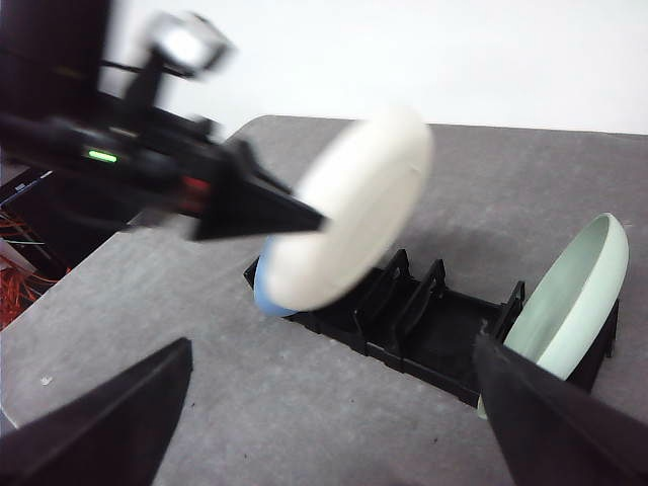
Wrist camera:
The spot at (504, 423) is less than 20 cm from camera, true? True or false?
true
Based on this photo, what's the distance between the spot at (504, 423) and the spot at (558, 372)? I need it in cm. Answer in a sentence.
I get 24.3 cm.
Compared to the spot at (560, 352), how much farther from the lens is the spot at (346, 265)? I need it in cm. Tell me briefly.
Around 6.3 cm, I think.
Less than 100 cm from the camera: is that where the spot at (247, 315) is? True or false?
true
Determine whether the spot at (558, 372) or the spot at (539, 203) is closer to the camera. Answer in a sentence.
That would be the spot at (558, 372).
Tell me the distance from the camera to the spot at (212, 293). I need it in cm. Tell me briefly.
Around 71.2 cm.
